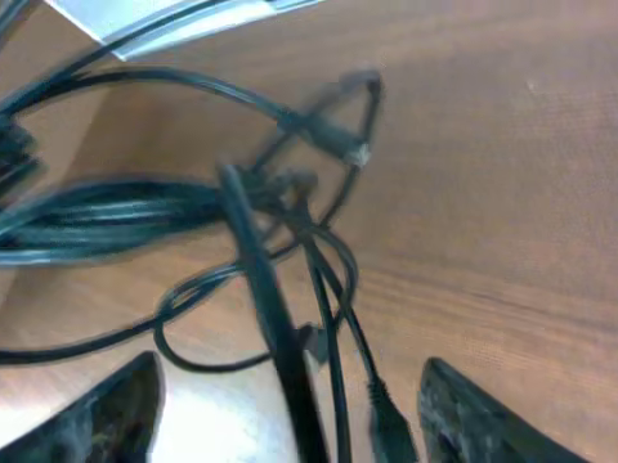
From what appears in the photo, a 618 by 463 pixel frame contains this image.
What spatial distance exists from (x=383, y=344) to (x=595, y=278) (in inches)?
6.58

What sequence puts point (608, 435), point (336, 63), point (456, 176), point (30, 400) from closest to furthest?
1. point (608, 435)
2. point (456, 176)
3. point (336, 63)
4. point (30, 400)

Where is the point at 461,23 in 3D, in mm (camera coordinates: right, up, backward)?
(166, 227, -457)

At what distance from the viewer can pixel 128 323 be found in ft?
1.899

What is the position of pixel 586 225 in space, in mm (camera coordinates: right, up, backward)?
(207, 4, -318)

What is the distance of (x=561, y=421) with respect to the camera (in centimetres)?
28.2

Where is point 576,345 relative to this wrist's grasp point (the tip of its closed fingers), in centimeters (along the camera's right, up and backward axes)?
(18.8, -4.4, -19.8)

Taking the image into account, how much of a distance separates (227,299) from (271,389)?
12.4 cm

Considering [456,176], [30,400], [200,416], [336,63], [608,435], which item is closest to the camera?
[608,435]

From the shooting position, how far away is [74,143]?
3.016 ft

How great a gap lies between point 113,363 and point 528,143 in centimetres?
56.1

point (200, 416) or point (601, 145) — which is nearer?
point (601, 145)

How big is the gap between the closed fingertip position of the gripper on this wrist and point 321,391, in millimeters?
308

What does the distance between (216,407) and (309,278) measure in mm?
169

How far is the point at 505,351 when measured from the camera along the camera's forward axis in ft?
1.033

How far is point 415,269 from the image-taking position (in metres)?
0.379

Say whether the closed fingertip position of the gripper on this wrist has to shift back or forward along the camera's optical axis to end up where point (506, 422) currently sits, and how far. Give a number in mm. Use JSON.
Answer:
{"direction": "back", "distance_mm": 30}

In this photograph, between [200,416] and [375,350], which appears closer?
[375,350]

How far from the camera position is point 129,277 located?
0.620 meters

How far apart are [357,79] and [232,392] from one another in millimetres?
391

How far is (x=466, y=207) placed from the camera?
14.75 inches

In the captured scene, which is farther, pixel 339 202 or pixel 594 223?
pixel 339 202

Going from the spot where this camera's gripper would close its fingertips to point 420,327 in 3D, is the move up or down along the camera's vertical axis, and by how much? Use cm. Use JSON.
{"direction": "down", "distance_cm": 4.6}

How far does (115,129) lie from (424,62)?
0.662 metres

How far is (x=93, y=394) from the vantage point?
7.2cm

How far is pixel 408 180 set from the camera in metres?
0.418

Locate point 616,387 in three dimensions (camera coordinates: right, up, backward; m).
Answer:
(0.197, -0.101, -0.274)
